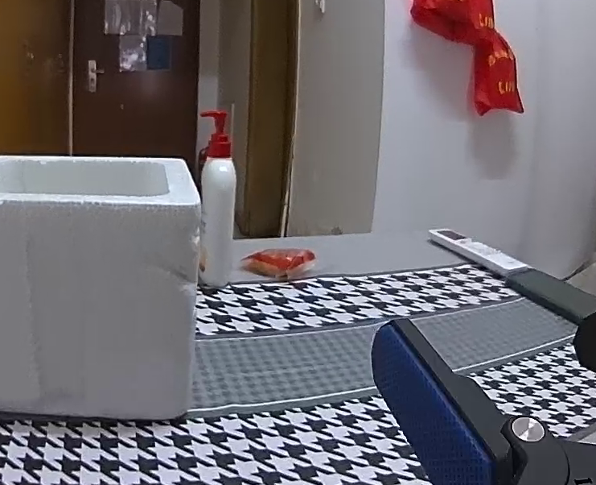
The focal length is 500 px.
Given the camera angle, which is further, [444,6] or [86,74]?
[86,74]

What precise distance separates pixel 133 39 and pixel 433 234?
3.546 metres

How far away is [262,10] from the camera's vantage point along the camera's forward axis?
2.797 metres

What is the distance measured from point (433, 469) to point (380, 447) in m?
0.261

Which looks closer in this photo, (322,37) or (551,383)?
(551,383)

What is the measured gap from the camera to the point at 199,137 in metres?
4.008

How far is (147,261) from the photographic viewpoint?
28.7cm

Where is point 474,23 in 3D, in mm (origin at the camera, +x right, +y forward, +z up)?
(637, 1488, 692)

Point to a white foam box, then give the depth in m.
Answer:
(62, 287), 0.276 m

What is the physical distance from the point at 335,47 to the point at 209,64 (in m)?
2.285

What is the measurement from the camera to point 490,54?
1587mm

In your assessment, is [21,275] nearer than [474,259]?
Yes

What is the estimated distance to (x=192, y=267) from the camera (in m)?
0.298

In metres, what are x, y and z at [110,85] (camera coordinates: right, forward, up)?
(-1.477, 3.621, 1.254)

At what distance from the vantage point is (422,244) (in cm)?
79.6

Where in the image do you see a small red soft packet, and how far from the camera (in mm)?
[279, 263], 612 mm

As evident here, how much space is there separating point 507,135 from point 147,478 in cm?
187.1

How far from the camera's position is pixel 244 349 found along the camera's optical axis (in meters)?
0.445

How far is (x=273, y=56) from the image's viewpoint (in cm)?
289.6
